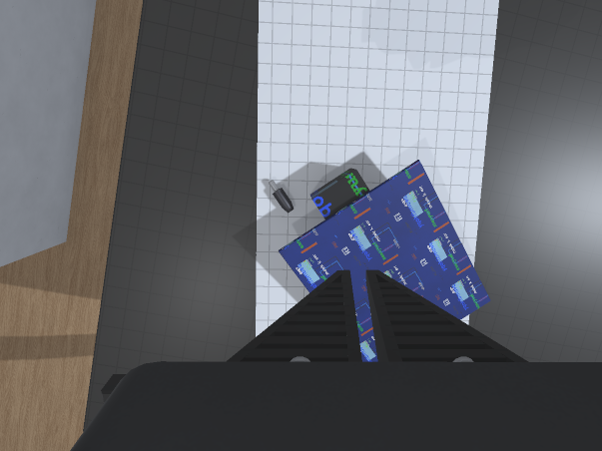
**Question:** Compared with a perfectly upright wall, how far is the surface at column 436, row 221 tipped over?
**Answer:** 77°

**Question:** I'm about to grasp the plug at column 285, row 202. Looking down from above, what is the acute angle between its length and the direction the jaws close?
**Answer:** 57°

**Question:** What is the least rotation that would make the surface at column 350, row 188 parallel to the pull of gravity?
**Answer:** 90°

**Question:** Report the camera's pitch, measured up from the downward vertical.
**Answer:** 11°

